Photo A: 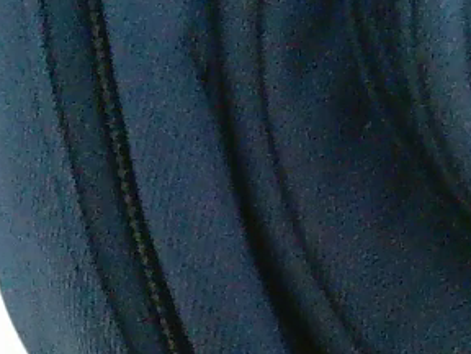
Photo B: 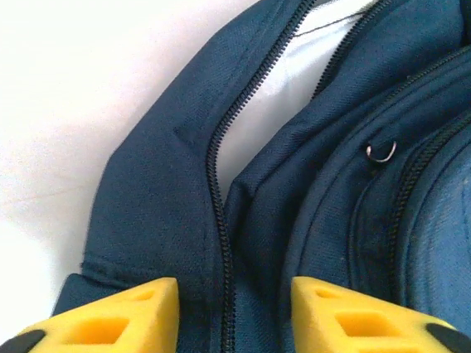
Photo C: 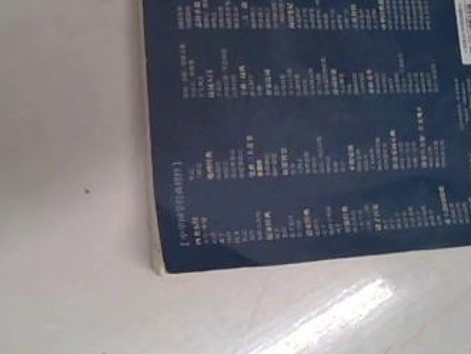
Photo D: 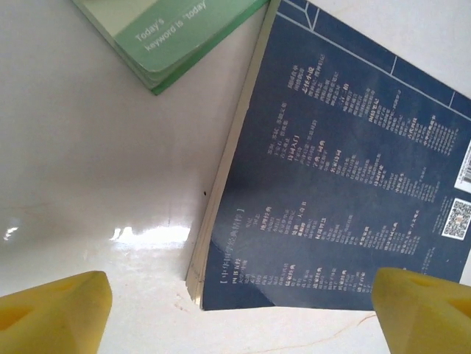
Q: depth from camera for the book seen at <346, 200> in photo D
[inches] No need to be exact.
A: 6
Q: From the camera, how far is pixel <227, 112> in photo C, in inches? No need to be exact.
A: 9
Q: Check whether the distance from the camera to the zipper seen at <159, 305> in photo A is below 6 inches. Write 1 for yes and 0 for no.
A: 1
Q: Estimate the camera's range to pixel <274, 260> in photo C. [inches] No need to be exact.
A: 9
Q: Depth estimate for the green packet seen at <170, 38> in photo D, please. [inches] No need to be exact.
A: 3
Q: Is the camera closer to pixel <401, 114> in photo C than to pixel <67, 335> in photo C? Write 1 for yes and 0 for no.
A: 0
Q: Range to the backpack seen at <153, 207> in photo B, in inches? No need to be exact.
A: 4
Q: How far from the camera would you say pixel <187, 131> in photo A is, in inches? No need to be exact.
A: 3
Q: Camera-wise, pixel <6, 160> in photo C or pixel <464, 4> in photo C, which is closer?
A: pixel <6, 160> in photo C
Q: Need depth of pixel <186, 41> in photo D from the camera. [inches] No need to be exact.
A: 3
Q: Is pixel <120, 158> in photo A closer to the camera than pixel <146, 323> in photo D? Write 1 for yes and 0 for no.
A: 1
